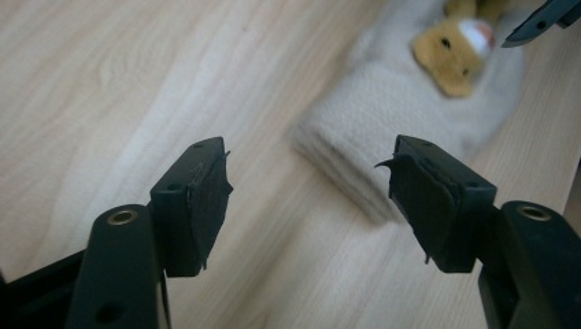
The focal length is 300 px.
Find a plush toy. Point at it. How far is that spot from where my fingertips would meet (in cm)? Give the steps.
Where the fingertips would meet: at (303, 151), depth ≈ 10.8 cm
Plush toy: at (452, 47), depth ≈ 14.4 cm
Forward = object depth - fingertip depth = 14.4 - 10.8 = 3.6 cm
Right of the fingertips ≈ 7.5 cm
Down from the fingertips ≈ -5.3 cm
Distance = √(forward² + right² + down²) = √(3.6² + 7.5² + (-5.3)²) = 9.9 cm
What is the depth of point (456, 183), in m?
0.072
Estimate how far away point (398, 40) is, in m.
0.167
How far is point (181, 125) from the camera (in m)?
0.171
